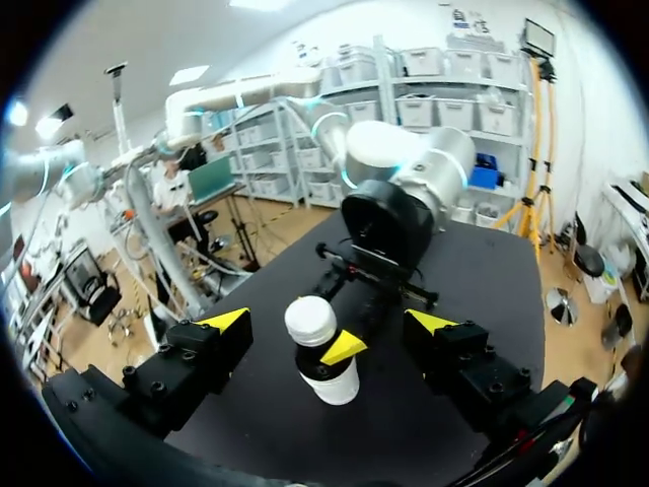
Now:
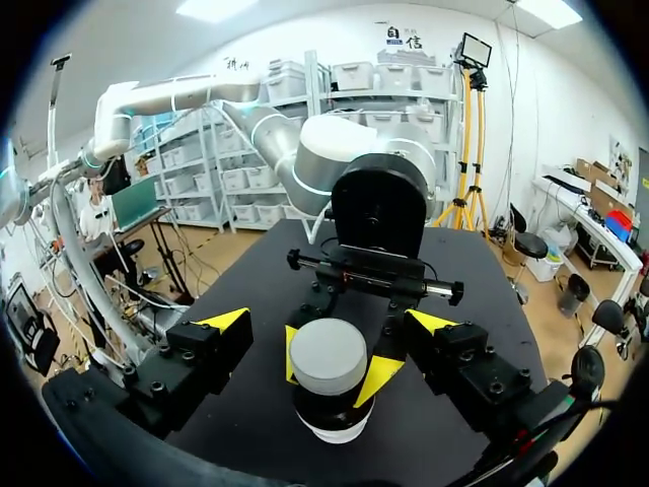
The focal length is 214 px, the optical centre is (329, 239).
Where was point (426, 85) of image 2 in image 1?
[496, 73]
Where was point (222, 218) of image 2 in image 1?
[298, 194]
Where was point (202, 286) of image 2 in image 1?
[270, 256]
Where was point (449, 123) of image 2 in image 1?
[522, 114]
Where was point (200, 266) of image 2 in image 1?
[271, 237]
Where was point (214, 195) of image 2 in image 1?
[290, 171]
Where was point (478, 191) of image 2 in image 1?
[547, 191]
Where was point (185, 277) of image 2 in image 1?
[255, 247]
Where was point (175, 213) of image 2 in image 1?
[252, 187]
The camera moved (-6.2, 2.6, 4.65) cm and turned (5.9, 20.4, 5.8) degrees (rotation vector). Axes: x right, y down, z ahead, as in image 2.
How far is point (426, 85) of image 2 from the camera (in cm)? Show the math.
Match in image 1: (496, 73)
Lens distortion: too large to triangulate
Estimated depth ≈ 119.4 cm
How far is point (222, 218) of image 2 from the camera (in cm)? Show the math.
Match in image 1: (298, 194)
Lens distortion: too large to triangulate
Estimated depth ≈ 240.6 cm
